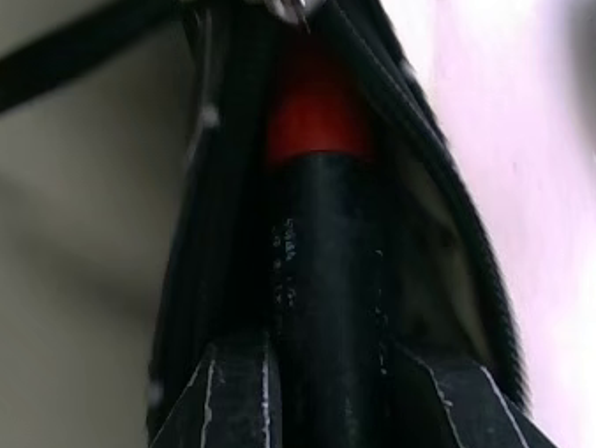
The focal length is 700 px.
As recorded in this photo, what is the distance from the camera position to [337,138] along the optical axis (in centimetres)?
10.3

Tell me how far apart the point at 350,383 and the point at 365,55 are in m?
0.05

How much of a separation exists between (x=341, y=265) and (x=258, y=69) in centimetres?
3.0

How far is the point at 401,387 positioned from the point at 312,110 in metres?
0.04

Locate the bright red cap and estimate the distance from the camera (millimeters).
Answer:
(318,120), 104 millimeters

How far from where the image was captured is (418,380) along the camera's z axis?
0.264 feet

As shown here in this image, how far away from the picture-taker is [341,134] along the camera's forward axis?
10.4 cm

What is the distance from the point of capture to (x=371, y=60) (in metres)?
0.10

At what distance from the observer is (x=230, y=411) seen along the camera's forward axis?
6.9 cm

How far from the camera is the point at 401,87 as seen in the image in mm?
102

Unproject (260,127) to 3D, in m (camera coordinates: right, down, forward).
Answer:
(-0.006, -0.014, 0.104)

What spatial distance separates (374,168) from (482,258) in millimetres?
20

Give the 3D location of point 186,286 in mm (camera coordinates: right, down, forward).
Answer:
(-15, 9, 93)

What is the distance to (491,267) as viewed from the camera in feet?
0.32

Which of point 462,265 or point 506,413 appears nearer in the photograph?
point 506,413

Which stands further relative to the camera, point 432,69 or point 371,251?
point 432,69

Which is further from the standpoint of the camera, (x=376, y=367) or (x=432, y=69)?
(x=432, y=69)

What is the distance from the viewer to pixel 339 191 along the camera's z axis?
0.10 metres
